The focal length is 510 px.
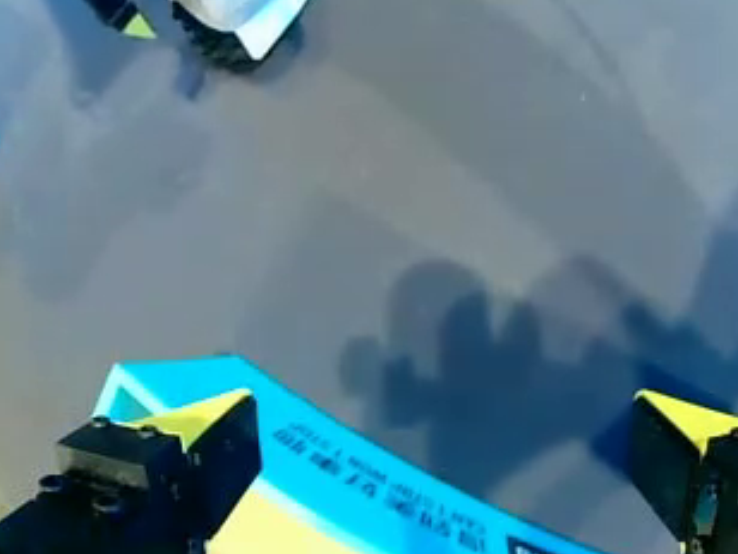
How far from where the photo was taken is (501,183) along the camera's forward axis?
1.162 feet

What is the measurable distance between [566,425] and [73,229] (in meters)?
0.456

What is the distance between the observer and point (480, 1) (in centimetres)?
37.1

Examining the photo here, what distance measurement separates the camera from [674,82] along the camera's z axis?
33.3 cm

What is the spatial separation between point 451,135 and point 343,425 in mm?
229

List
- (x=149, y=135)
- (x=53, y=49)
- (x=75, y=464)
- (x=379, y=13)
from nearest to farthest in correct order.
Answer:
(x=75, y=464) → (x=379, y=13) → (x=149, y=135) → (x=53, y=49)

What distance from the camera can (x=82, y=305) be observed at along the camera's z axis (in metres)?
0.415

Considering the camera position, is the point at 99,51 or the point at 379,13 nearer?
the point at 379,13

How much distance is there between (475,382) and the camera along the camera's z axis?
34.5 centimetres

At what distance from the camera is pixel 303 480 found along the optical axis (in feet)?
0.808

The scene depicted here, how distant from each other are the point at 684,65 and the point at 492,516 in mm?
381

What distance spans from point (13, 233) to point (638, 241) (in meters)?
0.591

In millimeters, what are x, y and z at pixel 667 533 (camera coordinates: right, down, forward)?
(215, 207, 304)

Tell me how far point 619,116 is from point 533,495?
0.962ft

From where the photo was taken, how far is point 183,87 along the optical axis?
1.366 feet

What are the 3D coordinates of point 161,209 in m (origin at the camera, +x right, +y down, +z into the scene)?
(-0.179, -0.052, 0.407)

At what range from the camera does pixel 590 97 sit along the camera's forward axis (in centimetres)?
34.6

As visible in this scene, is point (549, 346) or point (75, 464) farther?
point (549, 346)

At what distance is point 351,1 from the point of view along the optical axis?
393mm

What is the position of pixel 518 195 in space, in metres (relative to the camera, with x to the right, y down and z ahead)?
(0.108, -0.058, 0.351)

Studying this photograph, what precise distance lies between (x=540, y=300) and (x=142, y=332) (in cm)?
31.9

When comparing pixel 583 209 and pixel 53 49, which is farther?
pixel 53 49

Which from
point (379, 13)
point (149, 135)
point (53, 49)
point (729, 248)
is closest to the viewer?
point (729, 248)
